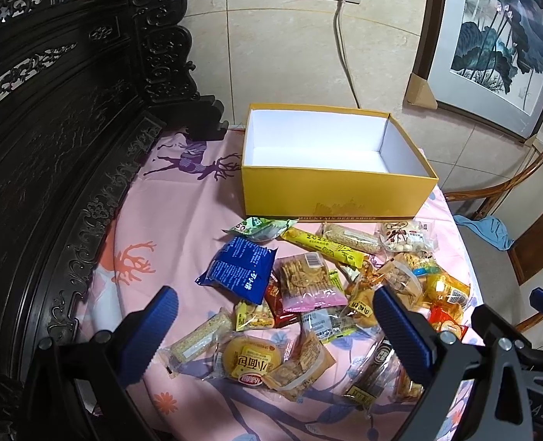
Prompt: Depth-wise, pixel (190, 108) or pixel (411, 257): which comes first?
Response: Weighing pixel (190, 108) against pixel (411, 257) for camera distance, the nearer is pixel (411, 257).

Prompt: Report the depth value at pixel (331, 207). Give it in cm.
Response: From the viewpoint of this photo, pixel (331, 207) is 38.1 cm away.

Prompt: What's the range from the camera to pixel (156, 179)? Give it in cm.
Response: The distance between the lens and pixel (156, 179) is 48.4 cm.

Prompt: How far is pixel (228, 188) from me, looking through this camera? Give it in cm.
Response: Along the camera's viewing axis, pixel (228, 188) is 46.1 cm out.

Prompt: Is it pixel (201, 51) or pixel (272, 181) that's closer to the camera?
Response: From the camera's viewpoint, the closer of pixel (201, 51) and pixel (272, 181) is pixel (272, 181).

